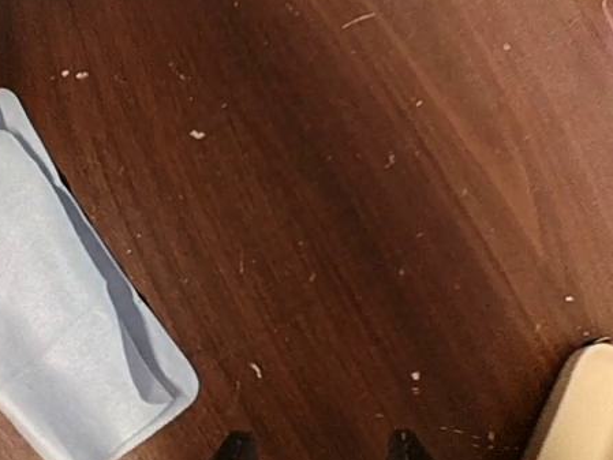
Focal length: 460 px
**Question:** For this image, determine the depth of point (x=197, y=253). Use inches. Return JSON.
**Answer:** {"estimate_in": 6.1}

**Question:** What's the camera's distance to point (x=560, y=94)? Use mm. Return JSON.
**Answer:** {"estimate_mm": 216}

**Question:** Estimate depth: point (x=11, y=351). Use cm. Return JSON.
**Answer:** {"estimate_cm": 12.7}

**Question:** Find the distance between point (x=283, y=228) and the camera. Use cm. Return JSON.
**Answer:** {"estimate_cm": 16.4}

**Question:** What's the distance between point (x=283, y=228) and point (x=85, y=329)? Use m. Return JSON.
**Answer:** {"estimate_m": 0.077}

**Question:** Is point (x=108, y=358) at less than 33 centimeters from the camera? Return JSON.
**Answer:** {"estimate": true}

